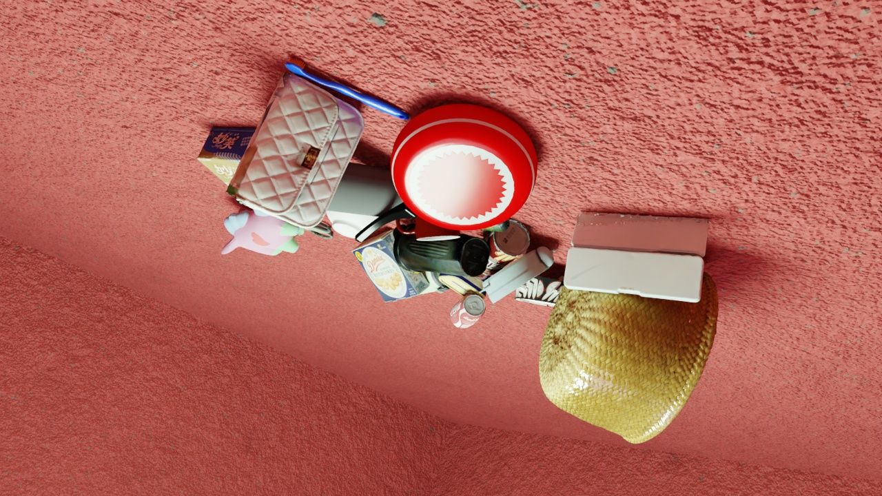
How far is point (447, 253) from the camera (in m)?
1.13
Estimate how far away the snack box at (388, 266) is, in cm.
136.1
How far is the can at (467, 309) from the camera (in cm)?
126.4
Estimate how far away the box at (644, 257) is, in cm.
95.0
